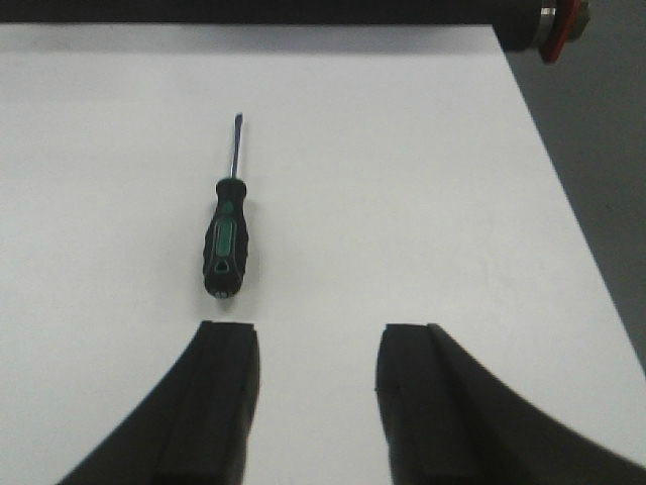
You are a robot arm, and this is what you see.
How far does the camera sit from the spot at (579, 386)? Answer: About 0.321 meters
Would you say the spot at (270, 112) or the spot at (172, 299) is farther from the camera? Answer: The spot at (270, 112)
Check which of the spot at (42, 295) and the spot at (284, 41) is farther from the camera. Answer: The spot at (284, 41)
What depth does the camera see the spot at (147, 59) at? Answer: About 0.542 meters
